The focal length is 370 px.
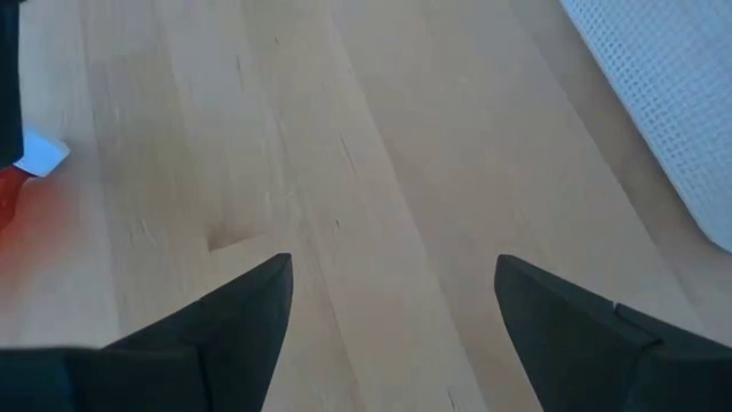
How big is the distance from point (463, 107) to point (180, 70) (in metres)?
0.153

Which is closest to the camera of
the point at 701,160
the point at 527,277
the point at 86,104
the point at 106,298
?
the point at 527,277

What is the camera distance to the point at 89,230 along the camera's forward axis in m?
0.178

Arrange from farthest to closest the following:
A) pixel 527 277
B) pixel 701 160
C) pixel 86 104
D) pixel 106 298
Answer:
pixel 86 104
pixel 106 298
pixel 701 160
pixel 527 277

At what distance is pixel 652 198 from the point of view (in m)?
0.161

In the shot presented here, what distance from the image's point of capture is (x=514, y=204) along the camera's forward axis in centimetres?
16.5

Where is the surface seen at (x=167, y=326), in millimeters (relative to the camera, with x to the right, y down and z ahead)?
(-33, 20, 61)

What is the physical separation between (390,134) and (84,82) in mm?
174

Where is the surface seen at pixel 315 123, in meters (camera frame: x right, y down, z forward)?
(-0.025, -0.041, 0.185)

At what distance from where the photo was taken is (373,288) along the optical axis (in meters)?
0.159

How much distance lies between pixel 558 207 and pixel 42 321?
0.777 ft

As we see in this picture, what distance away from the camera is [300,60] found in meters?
0.197

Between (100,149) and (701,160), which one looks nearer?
(701,160)

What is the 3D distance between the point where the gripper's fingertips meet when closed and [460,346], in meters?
0.062

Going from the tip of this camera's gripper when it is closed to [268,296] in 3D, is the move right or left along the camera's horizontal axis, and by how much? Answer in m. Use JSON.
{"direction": "left", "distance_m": 0.031}

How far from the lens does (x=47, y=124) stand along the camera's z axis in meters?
0.199

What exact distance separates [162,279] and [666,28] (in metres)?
0.233

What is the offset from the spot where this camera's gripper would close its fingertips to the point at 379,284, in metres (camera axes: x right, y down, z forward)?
(-0.004, 0.015, 0.050)

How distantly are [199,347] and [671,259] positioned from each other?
181mm

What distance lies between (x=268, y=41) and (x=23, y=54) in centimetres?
14.6

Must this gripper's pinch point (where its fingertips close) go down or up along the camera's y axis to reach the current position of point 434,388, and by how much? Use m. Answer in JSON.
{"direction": "down", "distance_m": 0.053}

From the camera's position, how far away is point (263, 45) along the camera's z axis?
20.2 cm

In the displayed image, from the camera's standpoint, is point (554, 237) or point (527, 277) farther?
point (554, 237)

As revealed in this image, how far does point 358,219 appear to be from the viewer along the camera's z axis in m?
0.169

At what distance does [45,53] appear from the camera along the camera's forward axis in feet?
0.699

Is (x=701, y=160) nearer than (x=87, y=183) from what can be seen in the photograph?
Yes

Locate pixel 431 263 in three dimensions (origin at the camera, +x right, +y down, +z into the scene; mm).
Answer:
(29, 25, 160)
